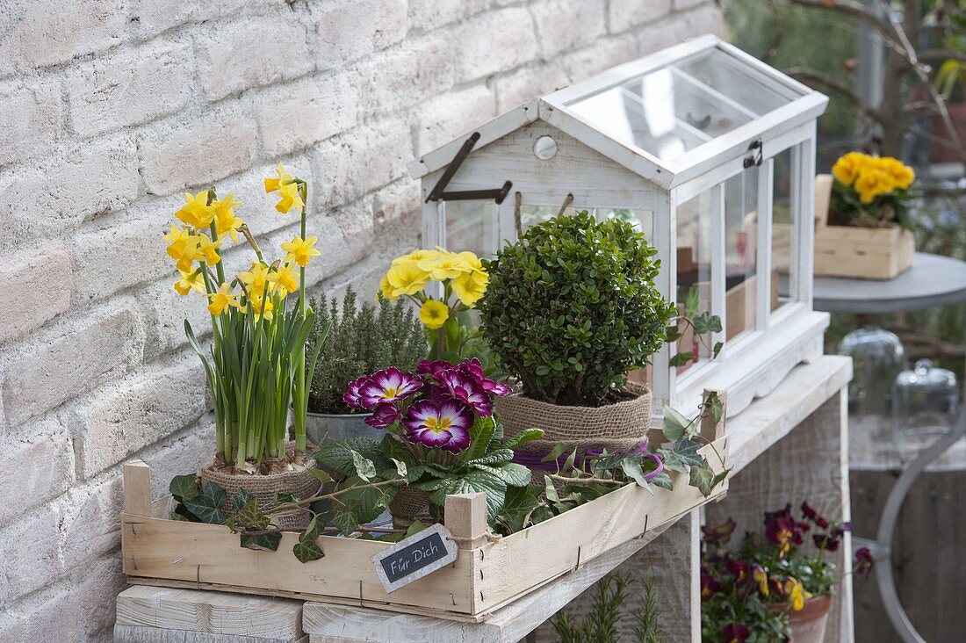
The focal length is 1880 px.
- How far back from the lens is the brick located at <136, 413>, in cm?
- 180 centimetres
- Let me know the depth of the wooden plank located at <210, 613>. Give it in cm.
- 171 centimetres
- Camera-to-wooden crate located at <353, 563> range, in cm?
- 166 centimetres
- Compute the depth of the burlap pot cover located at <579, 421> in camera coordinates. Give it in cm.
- 183 centimetres
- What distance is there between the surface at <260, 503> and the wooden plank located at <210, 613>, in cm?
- 11 centimetres
